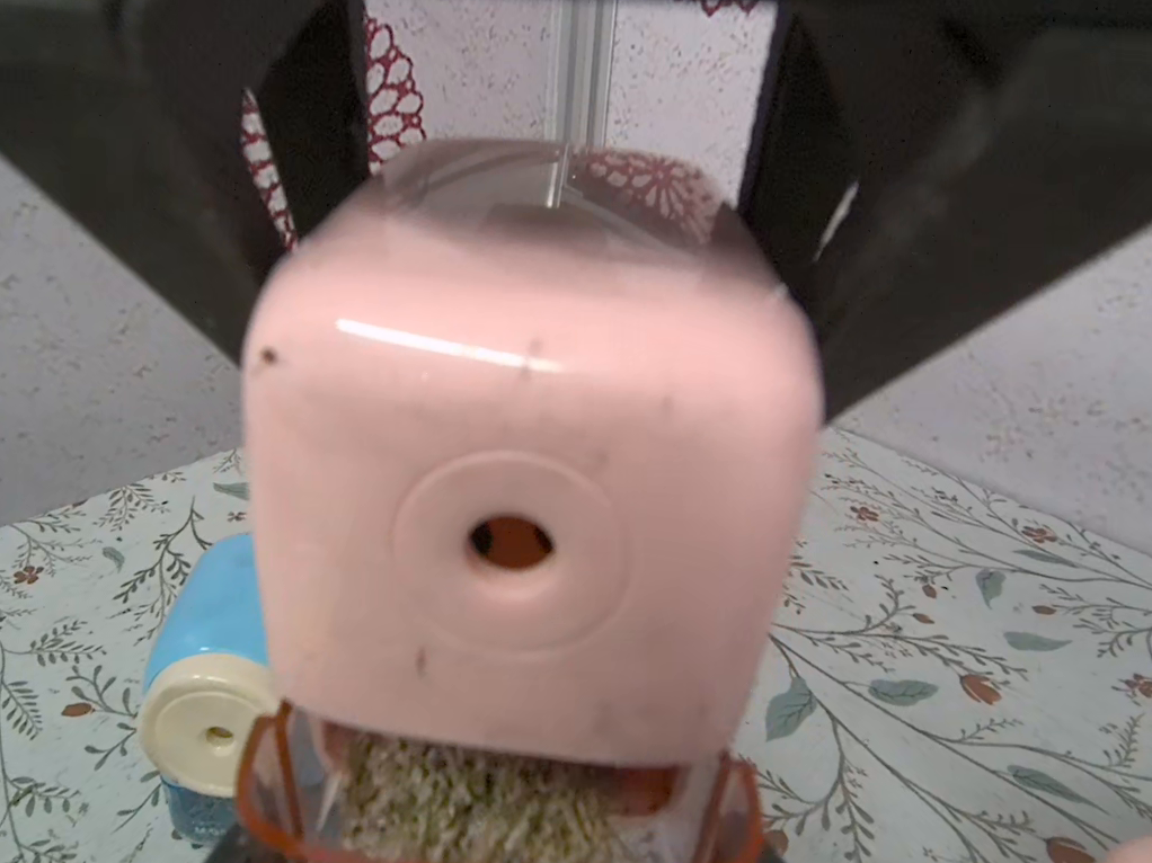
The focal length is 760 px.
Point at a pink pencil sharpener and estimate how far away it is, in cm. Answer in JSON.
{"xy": [529, 366], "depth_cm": 5.9}
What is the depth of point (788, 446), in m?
0.061
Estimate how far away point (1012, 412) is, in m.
0.488
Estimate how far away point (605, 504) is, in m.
0.062
